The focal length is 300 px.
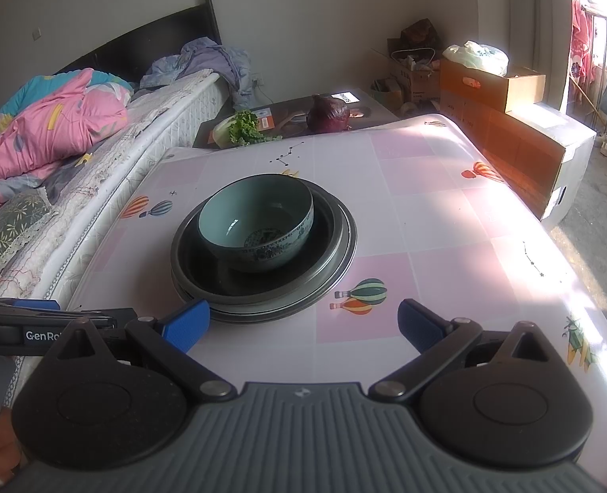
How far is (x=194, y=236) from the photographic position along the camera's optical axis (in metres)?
0.299

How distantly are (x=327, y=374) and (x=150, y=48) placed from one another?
2.005 meters

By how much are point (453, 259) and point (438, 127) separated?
14.08 inches

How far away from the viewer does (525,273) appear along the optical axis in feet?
0.826

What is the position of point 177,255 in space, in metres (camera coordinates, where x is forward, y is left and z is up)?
(0.271, 0.122, -0.010)

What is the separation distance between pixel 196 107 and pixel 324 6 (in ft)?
3.369

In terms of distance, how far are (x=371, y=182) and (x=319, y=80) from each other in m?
1.580

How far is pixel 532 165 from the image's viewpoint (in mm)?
691

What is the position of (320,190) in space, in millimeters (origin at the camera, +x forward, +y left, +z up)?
(306, -18, 59)

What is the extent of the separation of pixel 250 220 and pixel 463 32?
1.532 meters

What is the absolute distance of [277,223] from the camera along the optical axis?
326 mm

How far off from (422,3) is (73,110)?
6.187 feet

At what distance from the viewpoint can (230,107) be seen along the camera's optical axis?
1.596 m

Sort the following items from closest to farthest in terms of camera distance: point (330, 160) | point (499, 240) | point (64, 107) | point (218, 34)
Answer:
point (499, 240), point (330, 160), point (64, 107), point (218, 34)

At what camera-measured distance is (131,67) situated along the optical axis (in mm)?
1414

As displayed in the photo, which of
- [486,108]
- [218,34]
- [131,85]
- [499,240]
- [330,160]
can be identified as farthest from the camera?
[218,34]

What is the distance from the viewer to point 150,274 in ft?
1.120

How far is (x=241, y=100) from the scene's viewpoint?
159.6cm

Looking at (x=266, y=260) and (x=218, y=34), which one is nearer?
(x=266, y=260)

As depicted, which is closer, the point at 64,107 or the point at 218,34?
the point at 64,107

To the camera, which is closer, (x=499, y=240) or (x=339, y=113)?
(x=499, y=240)

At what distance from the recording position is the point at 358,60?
1.566 meters

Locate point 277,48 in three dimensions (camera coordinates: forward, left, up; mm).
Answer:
(1510, 155, 1202)
